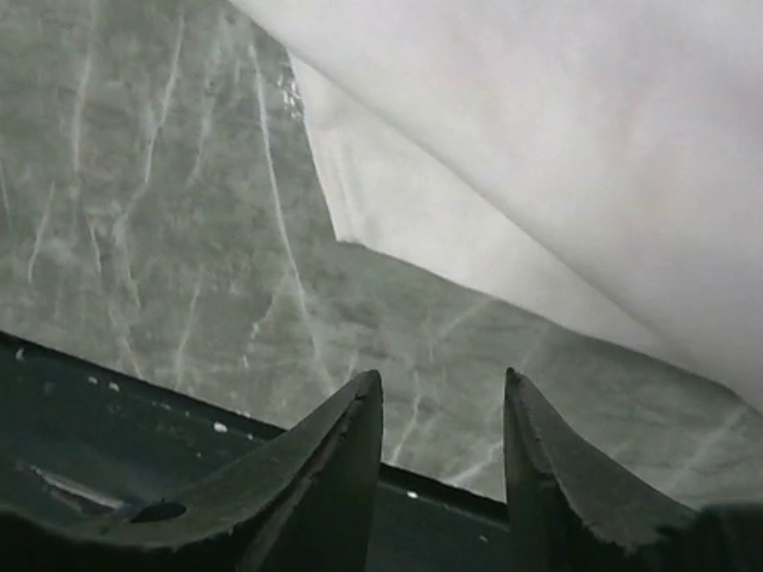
Prompt: Side offset from my fingertips to the white cloth seen at (x=725, y=106) in centimetres? Digits only. Use signs: + is right.
Response: 5.7

Prompt: How far is the white cloth seen at (x=725, y=106) beyond where the jaws currently end, along the gripper axis in centimetres? Digits only.
Response: 3.5

